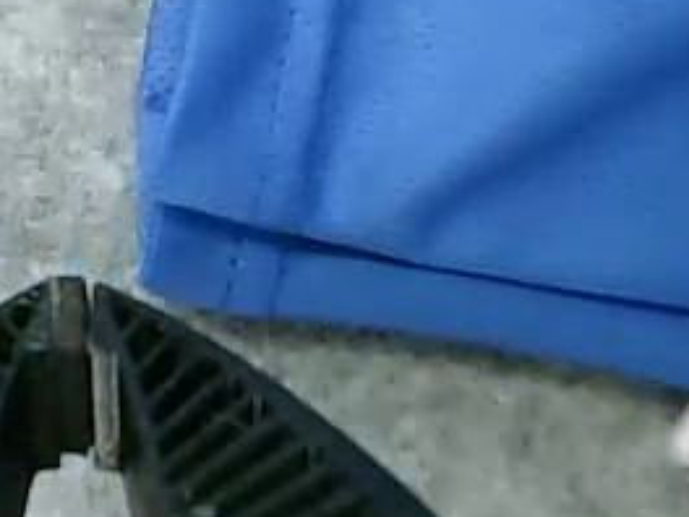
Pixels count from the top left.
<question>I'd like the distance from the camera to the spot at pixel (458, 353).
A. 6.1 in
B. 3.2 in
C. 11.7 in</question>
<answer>A. 6.1 in</answer>
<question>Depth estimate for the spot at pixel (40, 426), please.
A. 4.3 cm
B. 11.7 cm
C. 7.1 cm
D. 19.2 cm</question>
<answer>B. 11.7 cm</answer>
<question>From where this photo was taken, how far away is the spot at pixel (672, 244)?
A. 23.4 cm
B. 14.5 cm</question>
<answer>B. 14.5 cm</answer>
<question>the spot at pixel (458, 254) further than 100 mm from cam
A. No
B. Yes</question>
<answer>B. Yes</answer>
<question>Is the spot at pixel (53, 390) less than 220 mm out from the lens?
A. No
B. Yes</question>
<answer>B. Yes</answer>
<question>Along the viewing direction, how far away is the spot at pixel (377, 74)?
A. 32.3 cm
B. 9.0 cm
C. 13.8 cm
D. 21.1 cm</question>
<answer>C. 13.8 cm</answer>
